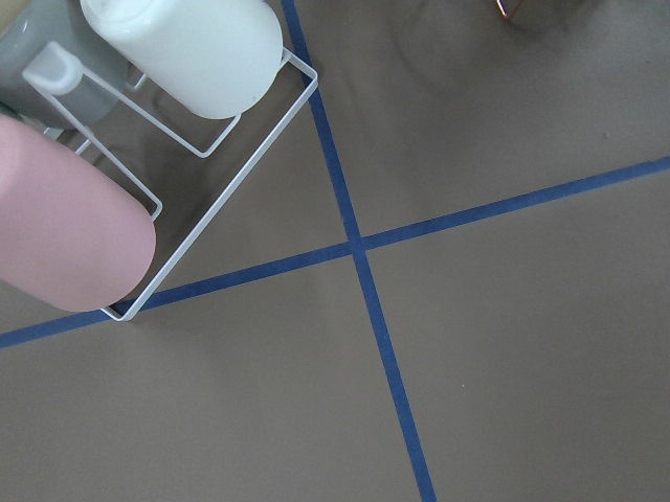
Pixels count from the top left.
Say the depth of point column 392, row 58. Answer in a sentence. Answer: I'd estimate 0.373 m.
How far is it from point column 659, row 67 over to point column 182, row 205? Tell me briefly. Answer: Somewhere around 0.380 m.
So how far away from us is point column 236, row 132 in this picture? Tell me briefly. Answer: Roughly 0.362 m.
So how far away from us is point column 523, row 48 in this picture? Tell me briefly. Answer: Estimated at 0.376 m.
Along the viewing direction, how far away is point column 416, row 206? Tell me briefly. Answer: Somewhere near 0.358 m.
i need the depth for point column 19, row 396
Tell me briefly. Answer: 0.334 m.
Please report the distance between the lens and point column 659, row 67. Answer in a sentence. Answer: It's 0.376 m away.
